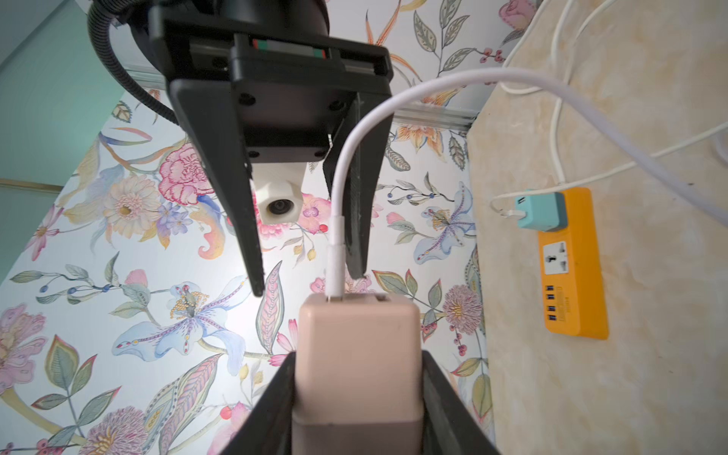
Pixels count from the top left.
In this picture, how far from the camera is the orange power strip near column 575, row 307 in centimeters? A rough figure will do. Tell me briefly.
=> Approximately 27 cm.
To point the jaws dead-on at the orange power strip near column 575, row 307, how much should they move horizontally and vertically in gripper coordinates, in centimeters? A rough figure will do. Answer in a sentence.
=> Aligning the claw with the orange power strip near column 575, row 307 in gripper coordinates takes 22 cm right and 11 cm down.
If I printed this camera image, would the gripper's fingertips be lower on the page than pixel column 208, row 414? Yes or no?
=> No.
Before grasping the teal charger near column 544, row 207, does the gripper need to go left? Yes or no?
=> no
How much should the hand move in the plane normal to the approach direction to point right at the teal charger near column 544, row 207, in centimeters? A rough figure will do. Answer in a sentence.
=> To line the gripper up with the teal charger near column 544, row 207 in its own frame, it should move 21 cm right and 3 cm down.
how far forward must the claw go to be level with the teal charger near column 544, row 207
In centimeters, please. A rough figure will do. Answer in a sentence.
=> The teal charger near column 544, row 207 is 20 cm ahead.
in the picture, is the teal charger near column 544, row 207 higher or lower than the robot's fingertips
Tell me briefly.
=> In the picture, the teal charger near column 544, row 207 appears higher than the robot's fingertips.
